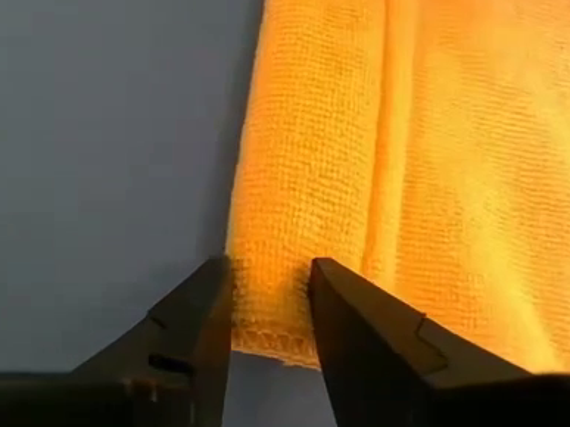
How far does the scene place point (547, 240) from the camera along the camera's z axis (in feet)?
0.479

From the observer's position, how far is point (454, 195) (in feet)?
0.456

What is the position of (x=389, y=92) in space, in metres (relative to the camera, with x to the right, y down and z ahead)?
(0.029, -0.035, 0.139)

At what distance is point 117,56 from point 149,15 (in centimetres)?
2.0

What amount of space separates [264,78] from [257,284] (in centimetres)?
5.4

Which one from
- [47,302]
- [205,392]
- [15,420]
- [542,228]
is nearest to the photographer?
[15,420]

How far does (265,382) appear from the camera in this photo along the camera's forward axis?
0.122 metres

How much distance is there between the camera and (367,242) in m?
0.124

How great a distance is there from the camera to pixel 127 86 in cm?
13.4

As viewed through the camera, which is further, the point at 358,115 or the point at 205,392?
the point at 358,115

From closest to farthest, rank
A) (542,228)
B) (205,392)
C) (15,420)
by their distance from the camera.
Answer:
(15,420) < (205,392) < (542,228)

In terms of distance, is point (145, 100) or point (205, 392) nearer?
point (205, 392)

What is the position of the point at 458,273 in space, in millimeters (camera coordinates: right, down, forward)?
(45, 15, 132)

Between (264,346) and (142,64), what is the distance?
3.54 inches

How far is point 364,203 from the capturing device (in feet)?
0.405

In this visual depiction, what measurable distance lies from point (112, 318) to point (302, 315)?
0.147ft

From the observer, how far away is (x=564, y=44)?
16.5 centimetres

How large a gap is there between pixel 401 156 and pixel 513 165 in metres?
0.038

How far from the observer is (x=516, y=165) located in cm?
14.9

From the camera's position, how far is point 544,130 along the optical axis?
154 millimetres

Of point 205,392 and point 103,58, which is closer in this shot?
point 205,392

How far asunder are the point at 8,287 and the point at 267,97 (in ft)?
0.255

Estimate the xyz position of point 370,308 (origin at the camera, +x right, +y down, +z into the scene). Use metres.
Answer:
(0.013, 0.015, 0.081)
